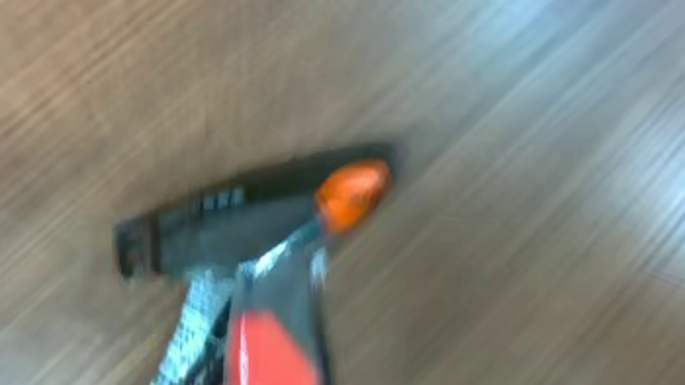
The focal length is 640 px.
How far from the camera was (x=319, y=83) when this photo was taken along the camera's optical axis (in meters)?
0.18

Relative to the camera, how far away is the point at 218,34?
0.575 feet

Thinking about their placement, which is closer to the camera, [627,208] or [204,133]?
[204,133]

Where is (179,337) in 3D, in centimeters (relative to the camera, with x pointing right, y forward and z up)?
(-4.4, 16.6, -3.9)

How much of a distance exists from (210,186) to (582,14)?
0.13m

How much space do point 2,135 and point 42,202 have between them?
0.062 feet

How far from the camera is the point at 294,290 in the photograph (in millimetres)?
174

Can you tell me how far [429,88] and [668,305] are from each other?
10.5cm

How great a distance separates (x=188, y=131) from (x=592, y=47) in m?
0.13

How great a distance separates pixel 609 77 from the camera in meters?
0.20

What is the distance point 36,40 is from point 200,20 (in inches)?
1.65

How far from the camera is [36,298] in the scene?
158mm

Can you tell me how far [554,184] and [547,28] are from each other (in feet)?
0.16

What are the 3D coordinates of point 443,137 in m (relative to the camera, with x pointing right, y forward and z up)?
(0.029, 0.189, 0.016)

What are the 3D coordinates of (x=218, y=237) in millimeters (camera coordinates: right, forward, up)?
(-34, 171, -12)

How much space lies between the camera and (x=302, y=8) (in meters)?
0.18

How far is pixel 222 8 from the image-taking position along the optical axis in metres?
0.18

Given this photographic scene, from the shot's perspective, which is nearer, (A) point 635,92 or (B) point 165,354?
(B) point 165,354

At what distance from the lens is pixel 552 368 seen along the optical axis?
0.631 feet

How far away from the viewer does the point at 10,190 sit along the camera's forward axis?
0.522ft
